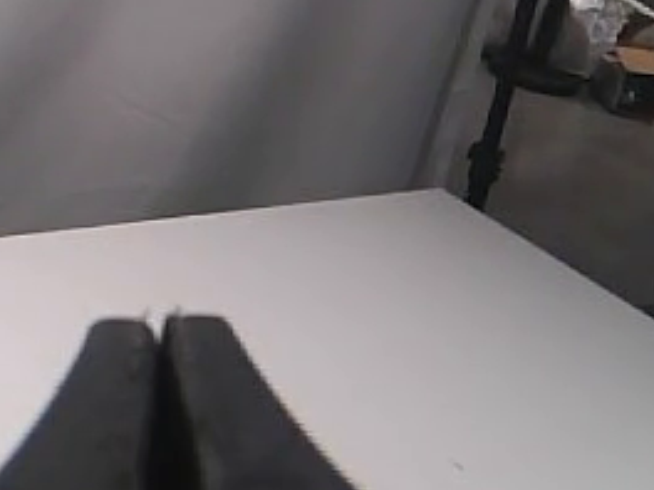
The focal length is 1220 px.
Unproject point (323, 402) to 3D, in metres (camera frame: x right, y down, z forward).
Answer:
(-0.003, 0.089, 0.711)

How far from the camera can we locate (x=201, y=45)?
1115 mm

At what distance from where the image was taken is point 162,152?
1141 millimetres

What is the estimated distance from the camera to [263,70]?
1.192m

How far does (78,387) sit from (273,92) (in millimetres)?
1135

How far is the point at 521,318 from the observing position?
2.872ft

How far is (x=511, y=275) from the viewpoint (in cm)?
93.2

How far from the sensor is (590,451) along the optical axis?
748 mm

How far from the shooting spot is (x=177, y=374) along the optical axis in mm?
103

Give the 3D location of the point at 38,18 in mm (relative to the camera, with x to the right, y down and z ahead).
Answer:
(-234, -184, 963)

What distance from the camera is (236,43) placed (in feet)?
3.765

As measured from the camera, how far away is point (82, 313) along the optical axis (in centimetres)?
71.8

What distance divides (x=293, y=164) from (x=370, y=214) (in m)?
0.348

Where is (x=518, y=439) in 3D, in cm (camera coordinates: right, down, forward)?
(10.7, 10.9, 73.6)

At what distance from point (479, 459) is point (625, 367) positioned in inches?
7.44
